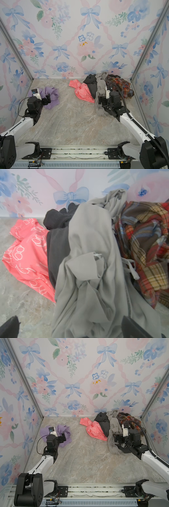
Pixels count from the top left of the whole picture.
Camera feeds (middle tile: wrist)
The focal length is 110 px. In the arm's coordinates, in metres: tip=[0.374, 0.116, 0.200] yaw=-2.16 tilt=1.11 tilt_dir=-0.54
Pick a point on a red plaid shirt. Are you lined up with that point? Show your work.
Red plaid shirt: pixel (167, 250)
Going straight down, the gripper lands at: (76, 335)
Error right in the image ≈ 0.192 m
Error up in the image ≈ 0.128 m
Image right, in the arm's axes = (cos(yaw), sin(yaw)) = (cos(-2.16), sin(-2.16)) = (-0.556, -0.831)
Image up, in the arm's axes = (-sin(yaw), cos(yaw)) = (0.831, -0.556)
Move = error right × image right + error up × image up = 0.192 × (-0.556, -0.831) + 0.128 × (0.831, -0.556) = (0.000, -0.231) m
Target = tip + move = (0.374, 0.116) + (0.000, -0.231) = (0.374, -0.115) m
Length of the move = √(0.000² + (-0.231)²) = 0.231 m
Lined up (within 0.02 m)? 0.231 ≥ 0.02, so no
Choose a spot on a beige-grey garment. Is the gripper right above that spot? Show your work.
Beige-grey garment: pixel (91, 267)
Going straight down, the gripper lands at: (76, 335)
Error right in the image ≈ 0.031 m
Error up in the image ≈ 0.075 m
Image right, in the arm's axes = (cos(yaw), sin(yaw)) = (cos(-2.16), sin(-2.16)) = (-0.556, -0.831)
Image up, in the arm's axes = (-sin(yaw), cos(yaw)) = (0.831, -0.556)
Move = error right × image right + error up × image up = 0.031 × (-0.556, -0.831) + 0.075 × (0.831, -0.556) = (0.045, -0.067) m
Target = tip + move = (0.374, 0.116) + (0.045, -0.067) = (0.419, 0.049) m
Length of the move = √(0.045² + (-0.067)²) = 0.081 m
Lined up (within 0.02 m)? 0.081 ≥ 0.02, so no
